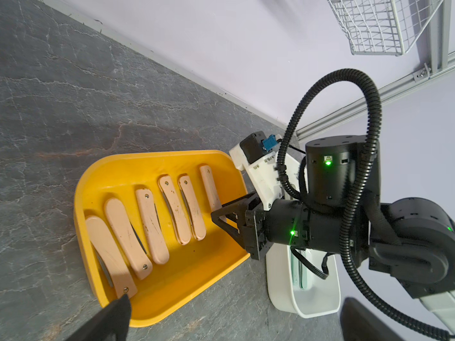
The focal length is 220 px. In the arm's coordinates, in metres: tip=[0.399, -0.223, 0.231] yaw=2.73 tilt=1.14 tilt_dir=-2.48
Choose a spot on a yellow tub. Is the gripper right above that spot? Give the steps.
Yellow tub: at (201, 260)
Spot straight below the gripper: (83, 306)
Error right in the picture: about 0.141 m
Error up in the picture: about 0.058 m
Picture right, in the arm's axes = (cos(yaw), sin(yaw)) = (cos(2.73), sin(2.73)) = (-0.916, 0.400)
Picture up, in the arm's axes = (-sin(yaw), cos(yaw)) = (-0.400, -0.916)
Move = error right * picture right + error up * picture up = 0.141 * (-0.916, 0.400) + 0.058 * (-0.400, -0.916) = (-0.152, 0.003) m
New position = tip + move = (0.399, -0.223) + (-0.152, 0.003) = (0.247, -0.220) m
Length of the move = sqrt((-0.152)^2 + 0.003^2) = 0.152 m
Lined up (within 0.02 m)? 0.152 >= 0.02, so no
